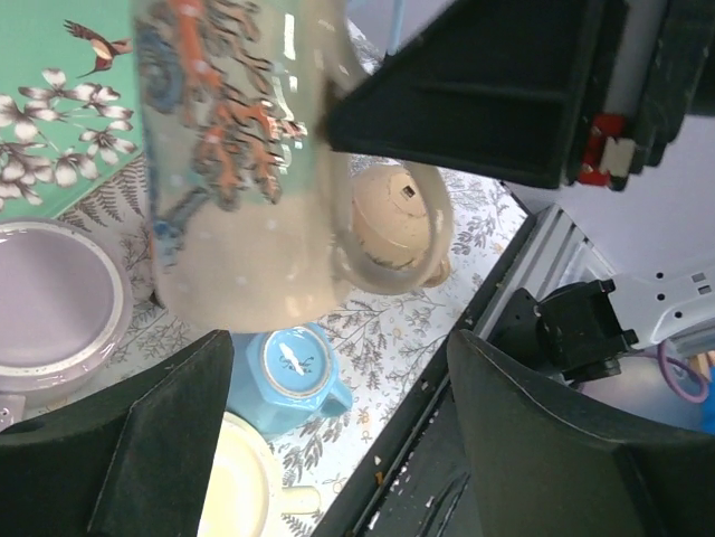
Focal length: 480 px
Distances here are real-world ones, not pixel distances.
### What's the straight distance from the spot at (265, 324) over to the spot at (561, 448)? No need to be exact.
I get 14 centimetres.

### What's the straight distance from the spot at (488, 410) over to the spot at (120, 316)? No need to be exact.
I get 24 centimetres.

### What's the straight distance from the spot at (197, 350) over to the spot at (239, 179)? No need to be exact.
I get 7 centimetres.

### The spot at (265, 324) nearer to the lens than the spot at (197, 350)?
No.

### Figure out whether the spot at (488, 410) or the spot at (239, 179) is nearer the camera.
Looks like the spot at (488, 410).

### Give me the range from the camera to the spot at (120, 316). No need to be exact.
28 centimetres from the camera.

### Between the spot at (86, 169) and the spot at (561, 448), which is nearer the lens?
That's the spot at (561, 448).

